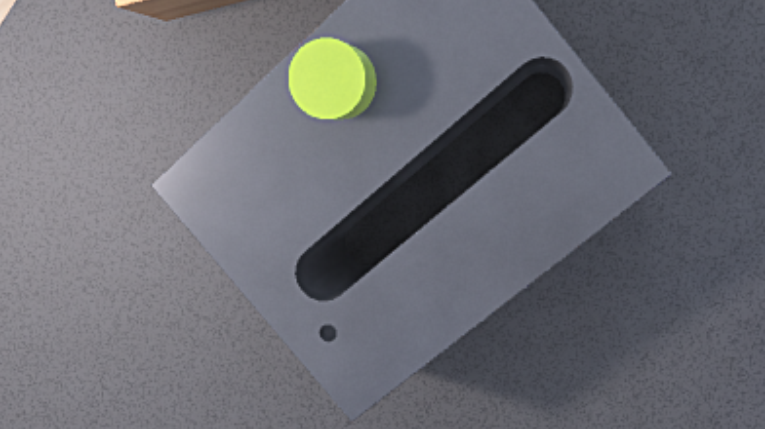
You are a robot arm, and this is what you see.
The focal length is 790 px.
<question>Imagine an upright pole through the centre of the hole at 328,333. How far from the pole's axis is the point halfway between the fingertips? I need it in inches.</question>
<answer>about 2.5 inches</answer>
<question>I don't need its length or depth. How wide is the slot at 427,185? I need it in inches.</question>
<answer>about 0.8 inches</answer>
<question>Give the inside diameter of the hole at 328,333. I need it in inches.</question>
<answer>about 0.3 inches</answer>
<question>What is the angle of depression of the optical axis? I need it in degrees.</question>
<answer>about 77 degrees</answer>
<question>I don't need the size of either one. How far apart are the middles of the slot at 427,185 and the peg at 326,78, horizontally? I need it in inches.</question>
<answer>about 1.8 inches</answer>
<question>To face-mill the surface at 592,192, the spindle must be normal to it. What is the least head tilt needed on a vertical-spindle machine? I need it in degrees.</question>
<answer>about 0 degrees</answer>
